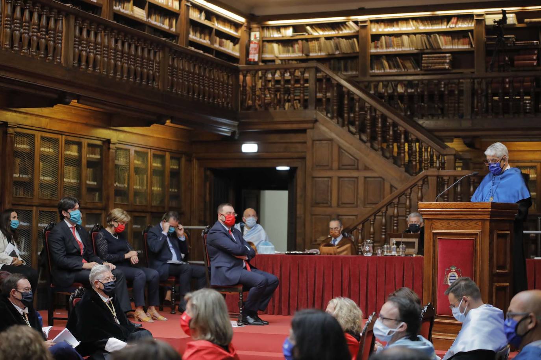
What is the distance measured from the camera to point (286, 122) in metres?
10.7

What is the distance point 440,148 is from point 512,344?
6.43m

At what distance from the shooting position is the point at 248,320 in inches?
277

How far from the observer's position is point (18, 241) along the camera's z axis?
7.64m

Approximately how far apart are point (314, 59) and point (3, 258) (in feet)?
22.2

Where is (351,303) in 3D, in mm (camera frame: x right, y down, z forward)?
(421, 649, 4004)

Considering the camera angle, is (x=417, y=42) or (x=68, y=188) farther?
(x=417, y=42)

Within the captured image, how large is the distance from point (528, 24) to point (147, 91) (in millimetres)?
5957

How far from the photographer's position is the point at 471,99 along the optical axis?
10.8 metres

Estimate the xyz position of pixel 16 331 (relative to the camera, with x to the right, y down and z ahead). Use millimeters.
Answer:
(-862, 514, 2602)

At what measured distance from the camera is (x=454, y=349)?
395cm

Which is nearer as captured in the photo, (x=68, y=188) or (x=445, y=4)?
(x=68, y=188)

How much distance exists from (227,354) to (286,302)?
4772 millimetres

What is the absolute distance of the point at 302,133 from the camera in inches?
424

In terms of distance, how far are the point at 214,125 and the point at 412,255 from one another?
3.83m

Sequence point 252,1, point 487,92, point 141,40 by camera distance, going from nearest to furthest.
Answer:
point 141,40
point 487,92
point 252,1

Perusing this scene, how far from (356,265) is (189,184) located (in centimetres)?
445

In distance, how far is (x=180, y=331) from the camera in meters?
6.73

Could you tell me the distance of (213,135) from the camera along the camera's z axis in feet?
36.8

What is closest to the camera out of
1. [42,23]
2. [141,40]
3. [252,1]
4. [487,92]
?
[42,23]

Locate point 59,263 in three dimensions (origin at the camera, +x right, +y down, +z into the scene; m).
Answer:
(-1.95, 0.78, 7.07)

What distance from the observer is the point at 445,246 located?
5480mm

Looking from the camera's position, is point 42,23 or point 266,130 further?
point 266,130
